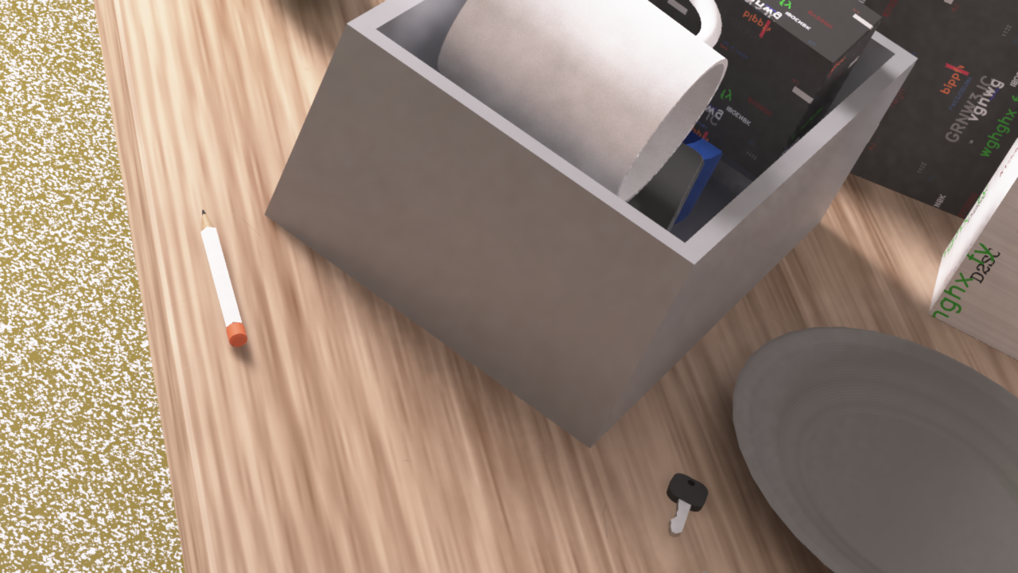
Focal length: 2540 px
What distance is the pencil at (223, 284) from the camera at? (Unit: feet) Format: JSON
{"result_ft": 3.9}
Not the pixel distance, the real one: how far is the spot at (371, 3) from the pencil at (223, 284)? (Unit: feet) Format: JSON
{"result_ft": 1.0}
What's the distance from my viewpoint to the spot at (514, 278)? (Unit: feet) Format: JSON
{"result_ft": 3.9}
What distance separates the key at (685, 500) from the camera? (Unit: feet) Format: JSON
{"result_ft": 4.0}
